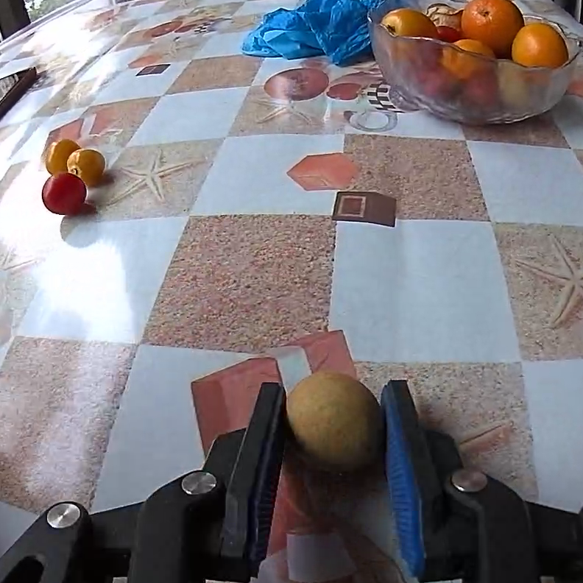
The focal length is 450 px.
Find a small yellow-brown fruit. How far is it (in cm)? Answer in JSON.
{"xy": [335, 419], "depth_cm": 10.6}
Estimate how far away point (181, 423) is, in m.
0.127
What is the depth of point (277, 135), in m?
0.229
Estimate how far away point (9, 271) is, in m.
0.176
